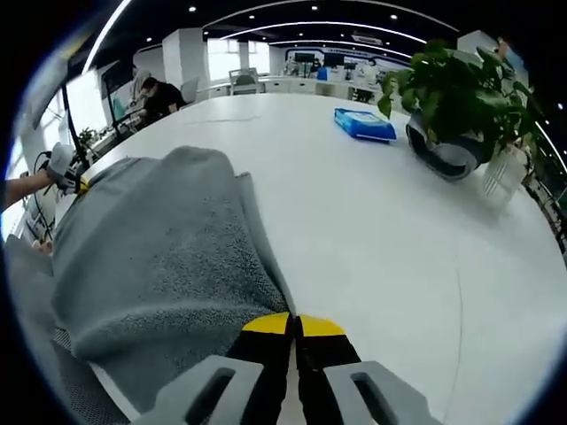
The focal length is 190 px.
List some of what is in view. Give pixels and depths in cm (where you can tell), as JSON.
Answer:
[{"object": "white table", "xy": [382, 240], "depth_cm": 16.6}, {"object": "potted plant", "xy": [461, 97]}]

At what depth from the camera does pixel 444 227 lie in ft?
0.579

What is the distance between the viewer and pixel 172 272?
5.25 inches

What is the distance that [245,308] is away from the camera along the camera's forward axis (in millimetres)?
115

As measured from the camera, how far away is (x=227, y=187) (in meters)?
0.203

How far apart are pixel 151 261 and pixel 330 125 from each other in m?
0.456

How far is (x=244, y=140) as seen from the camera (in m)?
0.342

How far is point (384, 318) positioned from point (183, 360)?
0.480 ft

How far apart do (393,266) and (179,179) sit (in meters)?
0.270

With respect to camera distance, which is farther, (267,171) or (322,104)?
(322,104)

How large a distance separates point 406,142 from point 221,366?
51.6 cm

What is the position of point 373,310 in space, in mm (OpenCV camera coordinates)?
(62, 63, 121)

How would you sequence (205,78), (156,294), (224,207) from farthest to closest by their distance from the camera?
(205,78), (224,207), (156,294)

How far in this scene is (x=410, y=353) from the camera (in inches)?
3.61

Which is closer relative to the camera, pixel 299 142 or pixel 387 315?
pixel 387 315

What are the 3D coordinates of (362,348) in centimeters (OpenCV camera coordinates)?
(5.0, 8.4, 10.1)

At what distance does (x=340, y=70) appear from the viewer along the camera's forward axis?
7.192 ft

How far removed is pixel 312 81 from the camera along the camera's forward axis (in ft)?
6.673
